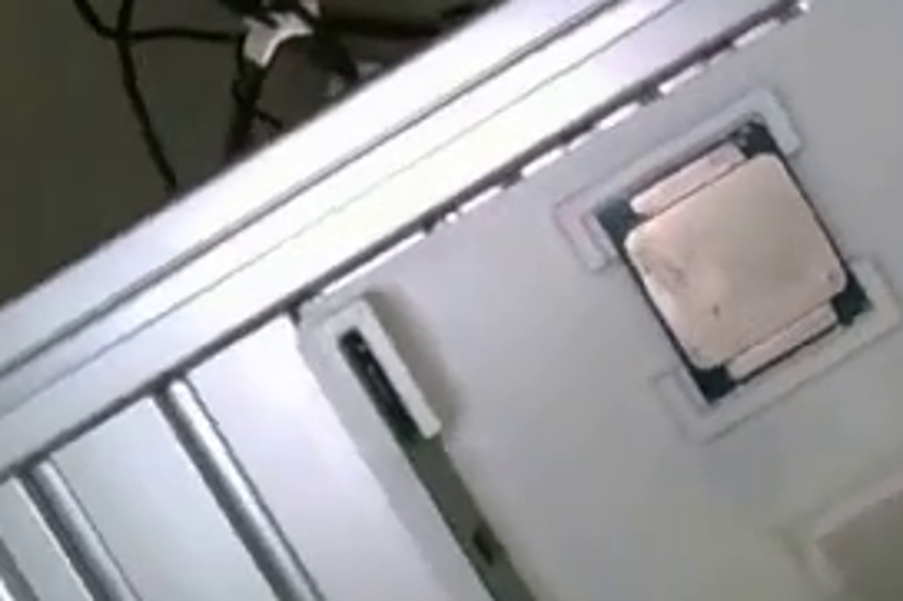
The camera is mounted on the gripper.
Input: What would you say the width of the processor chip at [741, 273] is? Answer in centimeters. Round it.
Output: The processor chip at [741, 273] has a width of 4 cm.
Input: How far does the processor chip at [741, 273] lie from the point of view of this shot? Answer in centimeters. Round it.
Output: The processor chip at [741, 273] is at a depth of 30 cm.
